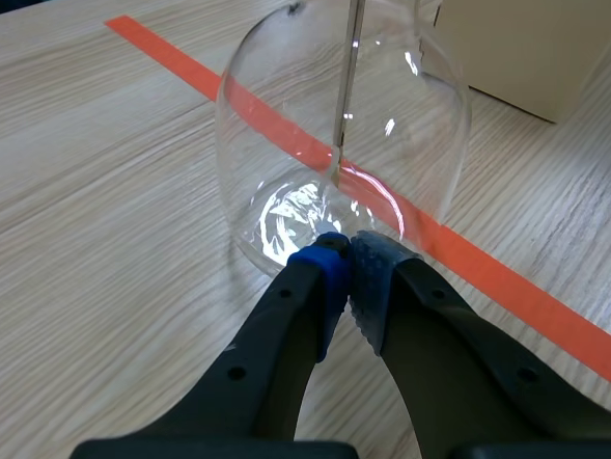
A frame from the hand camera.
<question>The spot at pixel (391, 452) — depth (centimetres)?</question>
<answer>13.5</answer>
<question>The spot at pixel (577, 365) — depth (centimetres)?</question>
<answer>15.4</answer>
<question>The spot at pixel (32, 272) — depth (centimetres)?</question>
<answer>17.8</answer>
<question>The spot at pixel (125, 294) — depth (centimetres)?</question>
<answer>17.2</answer>
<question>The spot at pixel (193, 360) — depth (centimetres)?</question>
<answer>15.4</answer>
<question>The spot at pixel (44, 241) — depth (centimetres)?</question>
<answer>18.8</answer>
